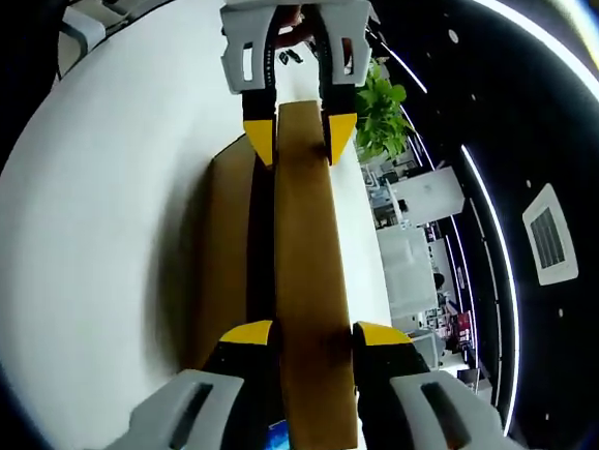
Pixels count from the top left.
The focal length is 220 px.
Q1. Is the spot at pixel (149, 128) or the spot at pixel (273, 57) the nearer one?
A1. the spot at pixel (273, 57)

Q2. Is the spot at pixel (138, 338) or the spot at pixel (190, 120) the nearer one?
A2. the spot at pixel (138, 338)

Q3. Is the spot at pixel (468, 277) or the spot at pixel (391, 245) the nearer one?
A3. the spot at pixel (391, 245)

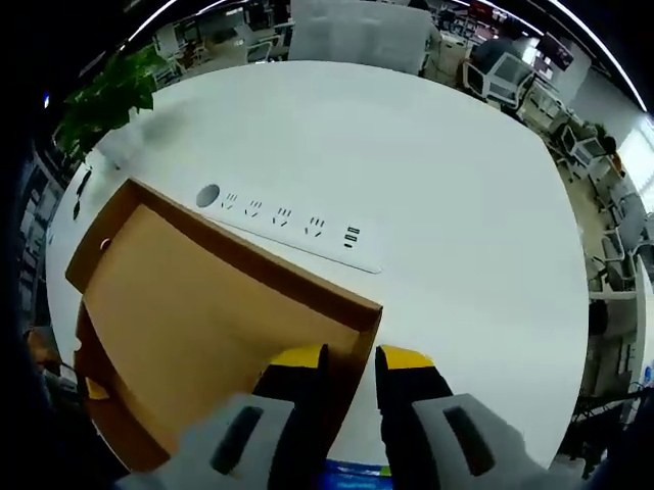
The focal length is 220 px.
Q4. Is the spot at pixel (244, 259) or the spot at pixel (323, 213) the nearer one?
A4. the spot at pixel (244, 259)

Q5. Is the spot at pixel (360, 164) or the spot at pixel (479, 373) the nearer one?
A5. the spot at pixel (479, 373)

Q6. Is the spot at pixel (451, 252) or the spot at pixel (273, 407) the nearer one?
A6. the spot at pixel (273, 407)

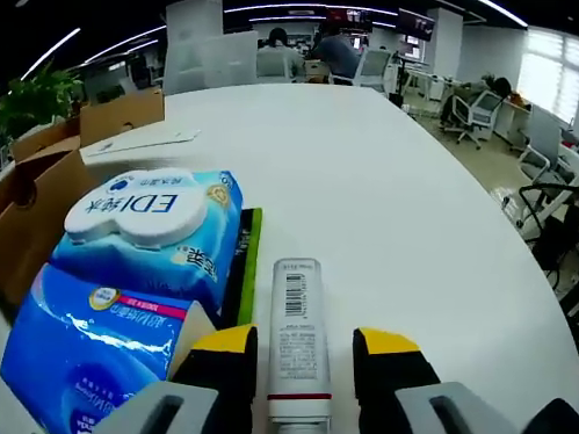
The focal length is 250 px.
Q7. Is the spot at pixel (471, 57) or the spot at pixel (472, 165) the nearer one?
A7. the spot at pixel (472, 165)

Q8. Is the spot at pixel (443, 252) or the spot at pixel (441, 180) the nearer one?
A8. the spot at pixel (443, 252)

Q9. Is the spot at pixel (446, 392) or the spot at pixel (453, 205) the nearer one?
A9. the spot at pixel (446, 392)

